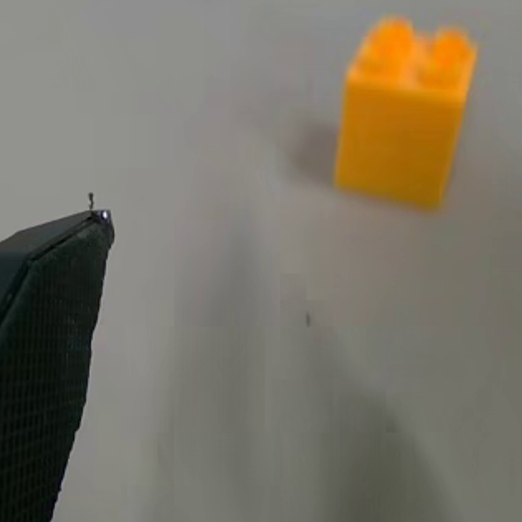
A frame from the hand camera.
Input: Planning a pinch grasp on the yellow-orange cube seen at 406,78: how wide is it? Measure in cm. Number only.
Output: 3.1
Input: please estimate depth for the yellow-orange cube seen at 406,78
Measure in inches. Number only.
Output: 7.0
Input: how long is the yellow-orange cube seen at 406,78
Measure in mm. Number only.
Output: 48
